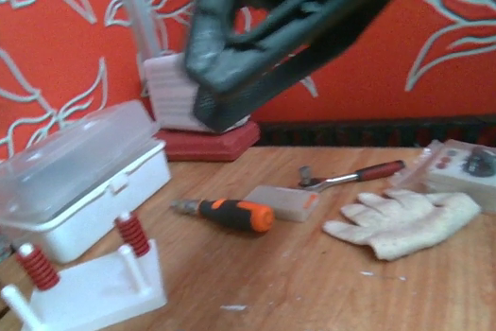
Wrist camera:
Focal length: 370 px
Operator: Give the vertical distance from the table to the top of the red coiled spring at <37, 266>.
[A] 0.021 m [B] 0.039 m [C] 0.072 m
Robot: C
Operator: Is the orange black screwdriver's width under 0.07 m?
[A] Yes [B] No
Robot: A
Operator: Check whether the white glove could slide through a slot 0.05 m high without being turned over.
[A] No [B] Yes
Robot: B
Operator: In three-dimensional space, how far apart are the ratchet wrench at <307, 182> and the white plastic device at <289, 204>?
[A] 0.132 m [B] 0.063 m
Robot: B
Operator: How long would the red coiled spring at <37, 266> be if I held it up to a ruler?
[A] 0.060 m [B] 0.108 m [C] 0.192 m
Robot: A
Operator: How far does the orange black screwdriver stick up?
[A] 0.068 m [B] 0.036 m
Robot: B
